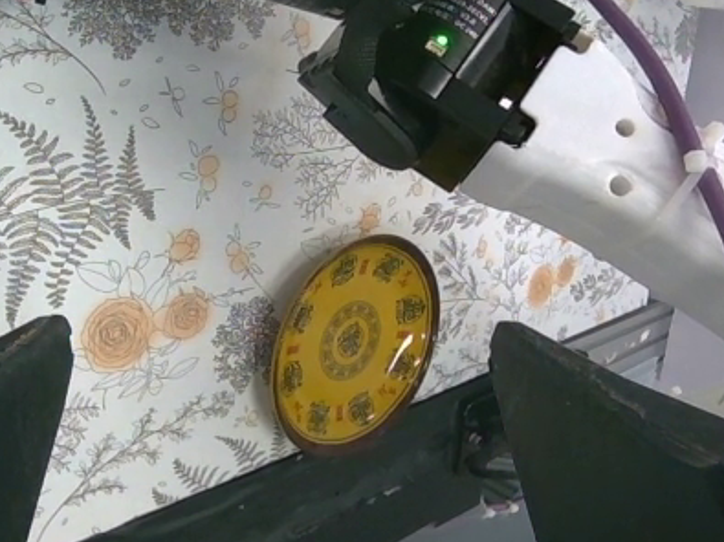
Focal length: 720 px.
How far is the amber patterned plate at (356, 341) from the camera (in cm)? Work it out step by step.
Physical size ≈ 14.7 cm
Opposite edges: (322, 454), (387, 236)
Size in pixels = √((387 - 322)² + (454 - 236)²) = 227 px
Distance = focal length × physical size / size in pixels = 720 × 14.7 / 227 = 46.6 cm
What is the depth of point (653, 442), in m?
0.083
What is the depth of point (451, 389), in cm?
58.0
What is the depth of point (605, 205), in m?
0.260
